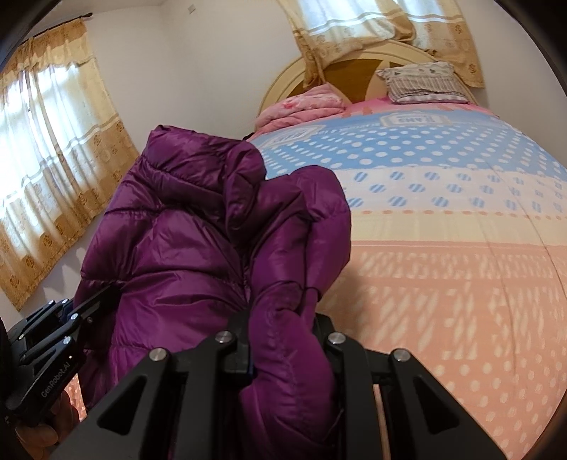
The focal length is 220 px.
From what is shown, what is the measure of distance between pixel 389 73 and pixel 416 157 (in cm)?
120.2

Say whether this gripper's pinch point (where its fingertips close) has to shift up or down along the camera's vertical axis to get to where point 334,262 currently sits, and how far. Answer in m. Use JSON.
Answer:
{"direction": "up", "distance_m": 0.025}

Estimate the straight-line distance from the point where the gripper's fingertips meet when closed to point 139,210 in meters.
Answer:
0.119

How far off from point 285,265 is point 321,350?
42mm

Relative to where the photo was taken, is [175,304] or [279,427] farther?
[175,304]

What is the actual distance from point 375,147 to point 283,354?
57.7cm

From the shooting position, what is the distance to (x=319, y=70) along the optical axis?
1.230 metres

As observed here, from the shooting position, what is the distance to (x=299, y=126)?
1072 millimetres

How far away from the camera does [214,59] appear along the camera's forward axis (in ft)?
4.886

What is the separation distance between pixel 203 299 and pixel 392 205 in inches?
11.64

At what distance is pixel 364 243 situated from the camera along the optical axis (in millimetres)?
259

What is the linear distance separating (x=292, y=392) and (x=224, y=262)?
81 mm

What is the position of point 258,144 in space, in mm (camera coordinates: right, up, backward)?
(-99, 494, -1042)

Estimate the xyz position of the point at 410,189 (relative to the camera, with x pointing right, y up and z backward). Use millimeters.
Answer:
(222, 86, -307)

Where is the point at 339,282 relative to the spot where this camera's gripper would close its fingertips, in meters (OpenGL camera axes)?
(0.066, -0.008, -0.098)

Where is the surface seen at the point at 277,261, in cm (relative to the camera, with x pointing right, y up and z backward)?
(0.0, -1.0, -10.1)

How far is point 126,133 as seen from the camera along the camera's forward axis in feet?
4.008

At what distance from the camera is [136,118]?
1.316 metres

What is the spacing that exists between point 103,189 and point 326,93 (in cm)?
170.3

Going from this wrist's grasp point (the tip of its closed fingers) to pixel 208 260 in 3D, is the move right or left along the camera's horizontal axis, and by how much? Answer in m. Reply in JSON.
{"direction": "left", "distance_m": 0.040}

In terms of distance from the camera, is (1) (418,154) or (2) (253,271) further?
(1) (418,154)

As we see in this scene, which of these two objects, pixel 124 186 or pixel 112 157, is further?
pixel 112 157

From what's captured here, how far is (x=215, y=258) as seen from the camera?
0.391ft

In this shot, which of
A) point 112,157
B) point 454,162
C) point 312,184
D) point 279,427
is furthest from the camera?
point 112,157

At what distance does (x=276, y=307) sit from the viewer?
0.082m

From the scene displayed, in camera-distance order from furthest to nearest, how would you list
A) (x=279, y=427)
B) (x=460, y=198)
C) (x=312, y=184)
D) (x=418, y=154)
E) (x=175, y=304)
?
1. (x=418, y=154)
2. (x=460, y=198)
3. (x=312, y=184)
4. (x=175, y=304)
5. (x=279, y=427)

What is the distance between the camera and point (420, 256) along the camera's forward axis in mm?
206
